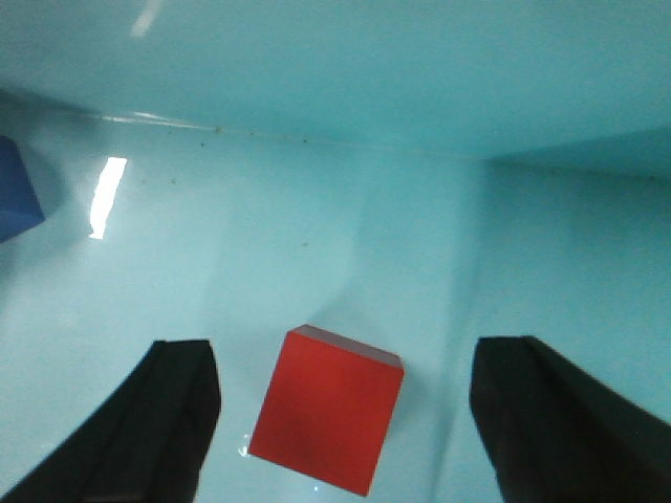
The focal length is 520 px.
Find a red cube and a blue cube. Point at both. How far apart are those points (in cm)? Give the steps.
Red cube: pixel (326, 411), depth ~ 15.0 cm
Blue cube: pixel (16, 194), depth ~ 18.8 cm
Difference in the image plane ~ 13.0 cm
Depth difference = 18.8 - 15.0 = 3.8 cm
Straight-line distance = sqrt(difference in the image plane**2 + depth difference**2) = sqrt(13.0**2 + 3.8**2) = 13.5 cm
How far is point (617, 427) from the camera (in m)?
0.076
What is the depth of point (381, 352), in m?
0.176
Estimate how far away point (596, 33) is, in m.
0.112
